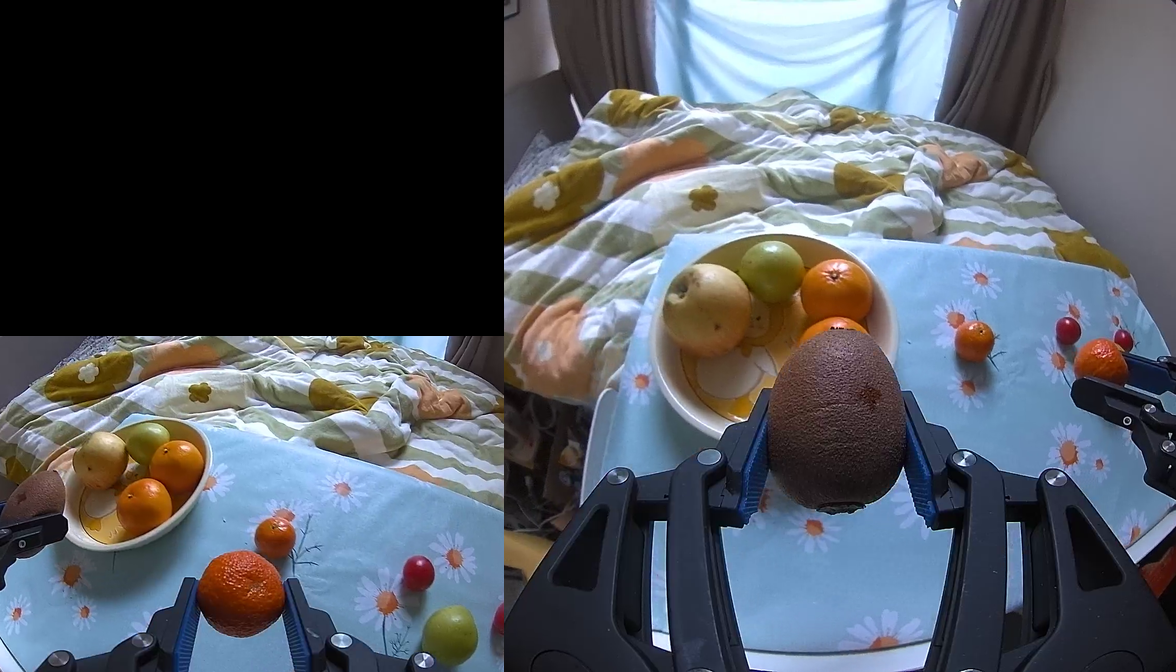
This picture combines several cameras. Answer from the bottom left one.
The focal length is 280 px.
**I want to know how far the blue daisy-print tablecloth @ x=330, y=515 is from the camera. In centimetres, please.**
27.9 centimetres

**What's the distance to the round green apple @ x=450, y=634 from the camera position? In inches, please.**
6.0 inches

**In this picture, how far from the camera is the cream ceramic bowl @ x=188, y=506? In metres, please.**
0.263 metres

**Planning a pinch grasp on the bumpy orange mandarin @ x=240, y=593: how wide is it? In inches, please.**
1.3 inches

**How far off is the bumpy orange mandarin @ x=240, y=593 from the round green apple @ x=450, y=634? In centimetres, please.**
17.6 centimetres

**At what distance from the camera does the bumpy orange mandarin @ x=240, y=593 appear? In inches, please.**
4.1 inches

